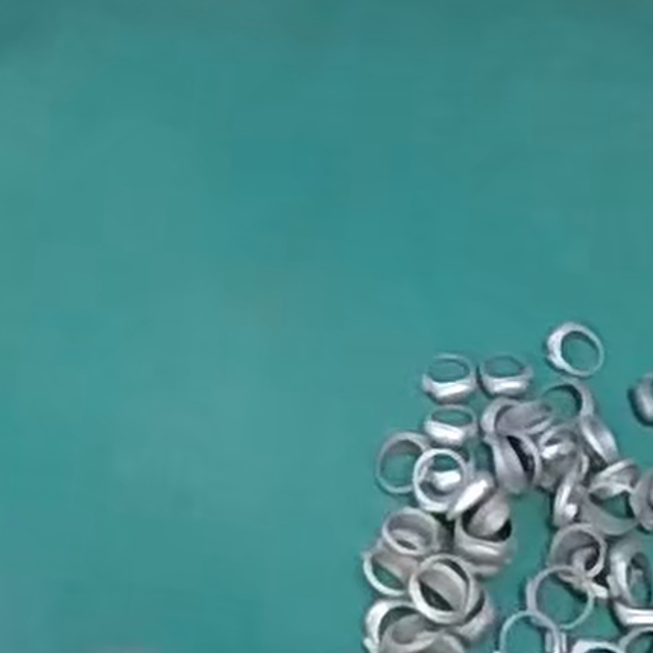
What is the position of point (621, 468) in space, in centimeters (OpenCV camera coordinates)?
(11.1, 5.3, 45.3)

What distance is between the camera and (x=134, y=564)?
46.3 cm

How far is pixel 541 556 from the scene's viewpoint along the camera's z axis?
44.3cm

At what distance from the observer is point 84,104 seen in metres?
0.60

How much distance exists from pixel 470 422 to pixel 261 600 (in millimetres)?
104

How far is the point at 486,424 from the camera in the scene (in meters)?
0.47

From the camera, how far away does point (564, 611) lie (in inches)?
16.96

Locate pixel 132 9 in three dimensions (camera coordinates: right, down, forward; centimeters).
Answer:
(-10.6, -17.3, 64.5)

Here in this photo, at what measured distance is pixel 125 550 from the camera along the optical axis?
18.40 inches

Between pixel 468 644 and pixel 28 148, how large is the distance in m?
0.32

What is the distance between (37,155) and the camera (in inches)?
22.79

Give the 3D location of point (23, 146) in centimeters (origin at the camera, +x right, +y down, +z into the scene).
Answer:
(-14.7, -8.8, 58.2)

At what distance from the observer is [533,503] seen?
1.485 feet

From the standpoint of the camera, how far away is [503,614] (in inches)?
17.03
